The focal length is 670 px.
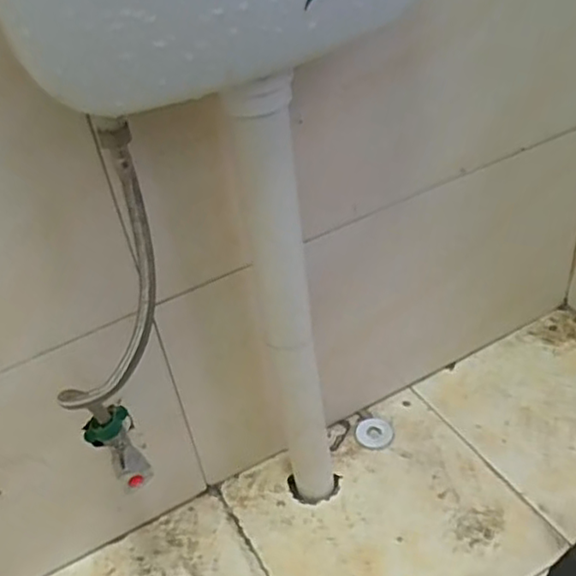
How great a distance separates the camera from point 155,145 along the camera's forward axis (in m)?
0.59

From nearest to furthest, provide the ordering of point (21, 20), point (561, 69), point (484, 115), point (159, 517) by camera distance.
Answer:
point (21, 20) < point (159, 517) < point (484, 115) < point (561, 69)

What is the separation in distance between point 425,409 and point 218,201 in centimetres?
43.7

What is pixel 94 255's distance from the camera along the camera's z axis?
1.916 ft

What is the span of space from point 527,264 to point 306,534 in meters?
0.47

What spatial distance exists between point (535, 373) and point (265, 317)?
44.6 centimetres

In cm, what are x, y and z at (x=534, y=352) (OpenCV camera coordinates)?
(34.7, 9.1, 95.9)

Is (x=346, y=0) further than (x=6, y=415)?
No

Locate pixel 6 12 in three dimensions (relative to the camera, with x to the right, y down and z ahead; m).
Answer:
(-0.169, -0.165, 0.401)

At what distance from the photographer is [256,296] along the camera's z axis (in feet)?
2.22

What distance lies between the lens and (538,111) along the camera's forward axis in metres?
0.91

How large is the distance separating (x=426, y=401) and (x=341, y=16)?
565mm

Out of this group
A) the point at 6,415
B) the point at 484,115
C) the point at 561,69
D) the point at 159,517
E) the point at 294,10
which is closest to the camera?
the point at 294,10

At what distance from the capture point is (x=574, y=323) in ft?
3.26

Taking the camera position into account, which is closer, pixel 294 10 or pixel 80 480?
pixel 294 10

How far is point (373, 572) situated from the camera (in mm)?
728

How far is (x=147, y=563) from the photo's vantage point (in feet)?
2.48

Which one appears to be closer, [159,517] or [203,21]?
[203,21]

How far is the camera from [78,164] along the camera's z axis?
1.734ft

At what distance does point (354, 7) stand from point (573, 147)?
0.46 meters

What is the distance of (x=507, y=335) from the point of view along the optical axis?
0.98m

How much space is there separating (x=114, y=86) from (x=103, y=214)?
0.482 feet

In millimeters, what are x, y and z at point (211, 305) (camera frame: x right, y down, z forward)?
(-79, 19, 692)
